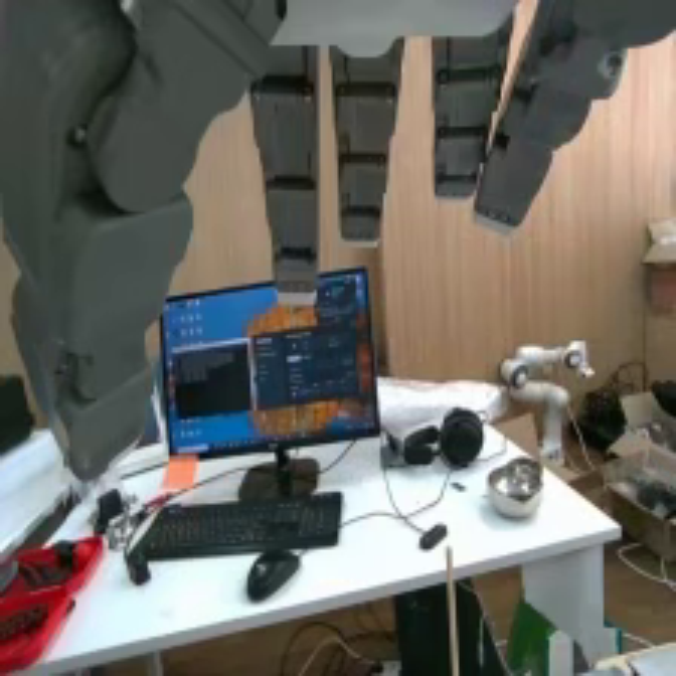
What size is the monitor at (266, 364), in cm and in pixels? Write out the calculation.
Real size ~ 52.8 cm
Endpoints: (165, 375), (372, 354)
Apparent size = sqrt((372 - 165)**2 + (375 - 354)**2) = 208 px
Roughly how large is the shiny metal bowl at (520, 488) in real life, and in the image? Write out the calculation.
Real size ~ 9.8 cm
Endpoints: (490, 488), (541, 488)
Apparent size = 541 - 490 = 51 px
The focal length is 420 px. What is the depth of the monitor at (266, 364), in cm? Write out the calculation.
Distance from the camera = focal length * real size / apparent size = 420 * 52.8 / 208 = 106.6 cm
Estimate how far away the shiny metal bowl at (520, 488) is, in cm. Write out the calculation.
Distance from the camera = focal length * real size / apparent size = 420 * 9.8 / 51 = 80.7 cm
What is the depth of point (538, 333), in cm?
275.8
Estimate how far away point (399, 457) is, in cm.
110.7
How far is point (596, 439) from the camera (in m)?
2.731
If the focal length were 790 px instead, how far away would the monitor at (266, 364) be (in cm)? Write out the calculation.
Distance from the camera = focal length * real size / apparent size = 790 * 52.8 / 208 = 200.5 cm
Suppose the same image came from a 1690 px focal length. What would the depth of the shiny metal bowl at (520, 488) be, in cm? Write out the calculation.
Distance from the camera = focal length * real size / apparent size = 1690 * 9.8 / 51 = 324.7 cm
